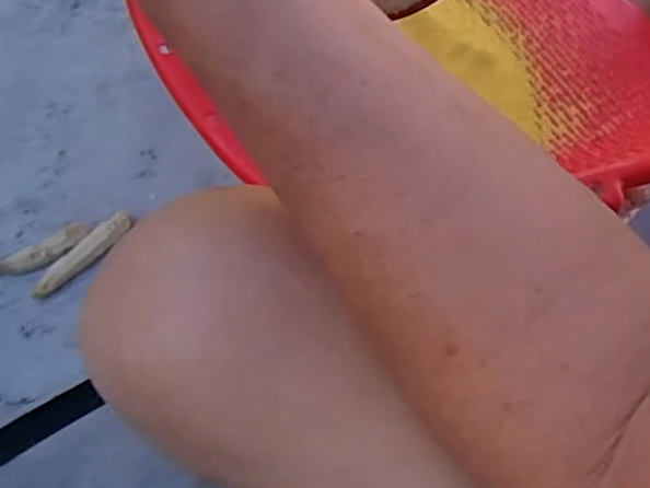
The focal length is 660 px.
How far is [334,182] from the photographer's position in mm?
164

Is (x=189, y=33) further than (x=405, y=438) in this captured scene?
No

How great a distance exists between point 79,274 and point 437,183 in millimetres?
645

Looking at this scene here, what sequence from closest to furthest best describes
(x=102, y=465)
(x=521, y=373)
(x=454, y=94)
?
(x=521, y=373) → (x=454, y=94) → (x=102, y=465)

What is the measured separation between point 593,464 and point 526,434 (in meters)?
0.015

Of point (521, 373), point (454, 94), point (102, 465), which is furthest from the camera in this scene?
point (102, 465)

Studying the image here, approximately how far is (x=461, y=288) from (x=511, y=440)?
0.038 metres

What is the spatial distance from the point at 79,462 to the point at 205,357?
52.2 centimetres

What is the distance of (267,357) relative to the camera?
0.190m

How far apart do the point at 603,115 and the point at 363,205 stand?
51.9cm

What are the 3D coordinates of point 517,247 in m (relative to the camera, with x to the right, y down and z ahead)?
(0.046, 0.001, 0.158)

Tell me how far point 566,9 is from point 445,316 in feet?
1.980

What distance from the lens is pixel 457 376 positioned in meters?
0.159

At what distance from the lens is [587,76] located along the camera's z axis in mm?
631

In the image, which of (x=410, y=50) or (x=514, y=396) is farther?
(x=410, y=50)

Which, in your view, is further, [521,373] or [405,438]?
[405,438]

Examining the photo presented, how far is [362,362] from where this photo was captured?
194 mm

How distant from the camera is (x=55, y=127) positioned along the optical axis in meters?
0.828

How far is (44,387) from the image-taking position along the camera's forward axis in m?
0.683

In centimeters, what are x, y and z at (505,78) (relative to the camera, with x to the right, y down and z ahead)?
(16.9, -15.6, 62.2)

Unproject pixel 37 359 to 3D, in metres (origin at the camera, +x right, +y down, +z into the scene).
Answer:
(-0.302, 0.121, 0.696)

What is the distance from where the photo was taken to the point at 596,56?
2.095ft

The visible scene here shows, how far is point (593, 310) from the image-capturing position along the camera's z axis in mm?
159
